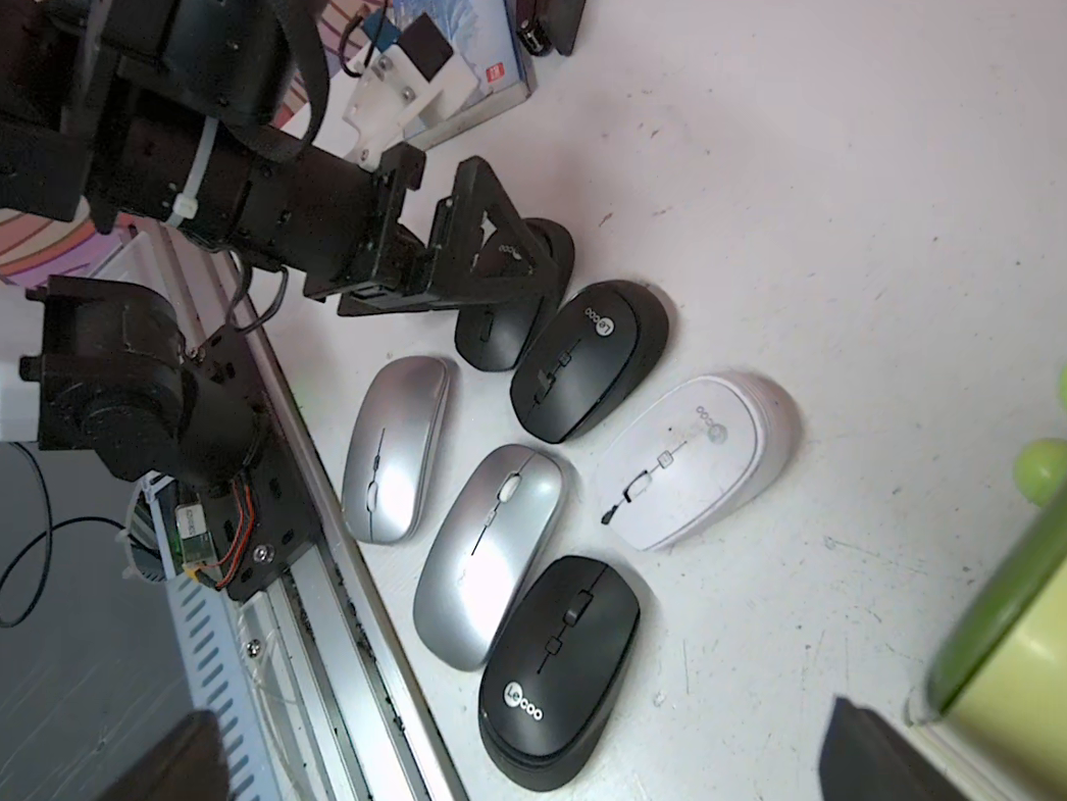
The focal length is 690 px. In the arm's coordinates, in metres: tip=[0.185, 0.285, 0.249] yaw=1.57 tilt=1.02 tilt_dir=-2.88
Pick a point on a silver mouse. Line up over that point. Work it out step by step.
Silver mouse: at (497, 526)
Where the gripper would land: (753, 761)
Offset right in the image ~ -0.116 m
Offset up in the image ~ 0.100 m
Image right, in the arm's axes = (cos(yaw), sin(yaw)) = (cos(1.57), sin(1.57)) = (0.001, 1.000)
Image up, in the arm's axes = (-sin(yaw), cos(yaw)) = (-1.000, 0.001)
Move = offset right * image right + offset up * image up = -0.116 * (0.001, 1.000) + 0.100 * (-1.000, 0.001) = (-0.100, -0.116) m
Target = tip + move = (0.185, 0.285) + (-0.100, -0.116) = (0.085, 0.169) m
Length of the move = sqrt((-0.100)**2 + (-0.116)**2) = 0.153 m
Lined up already (within 0.02 m)? 0.153 >= 0.02, so no
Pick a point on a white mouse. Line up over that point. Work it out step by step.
White mouse: at (707, 445)
Where the gripper would land: (753, 761)
Offset right in the image ~ -0.001 m
Offset up in the image ~ 0.121 m
Image right, in the arm's axes = (cos(yaw), sin(yaw)) = (cos(1.57), sin(1.57)) = (0.001, 1.000)
Image up, in the arm's axes = (-sin(yaw), cos(yaw)) = (-1.000, 0.001)
Move = offset right * image right + offset up * image up = -0.001 * (0.001, 1.000) + 0.121 * (-1.000, 0.001) = (-0.121, -0.001) m
Target = tip + move = (0.185, 0.285) + (-0.121, -0.001) = (0.064, 0.284) m
Length of the move = sqrt((-0.121)**2 + (-0.001)**2) = 0.121 m
Lined up already (within 0.02 m)? 0.121 >= 0.02, so no
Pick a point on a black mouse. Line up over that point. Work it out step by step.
Black mouse: at (551, 679)
Where the gripper would land: (753, 761)
Offset right in the image ~ -0.082 m
Offset up in the image ~ 0.029 m
Image right, in the arm's axes = (cos(yaw), sin(yaw)) = (cos(1.57), sin(1.57)) = (0.001, 1.000)
Image up, in the arm's axes = (-sin(yaw), cos(yaw)) = (-1.000, 0.001)
Move = offset right * image right + offset up * image up = -0.082 * (0.001, 1.000) + 0.029 * (-1.000, 0.001) = (-0.029, -0.082) m
Target = tip + move = (0.185, 0.285) + (-0.029, -0.082) = (0.156, 0.203) m
Length of the move = sqrt((-0.029)**2 + (-0.082)**2) = 0.087 m
Lined up already (within 0.02 m)? 0.087 >= 0.02, so no
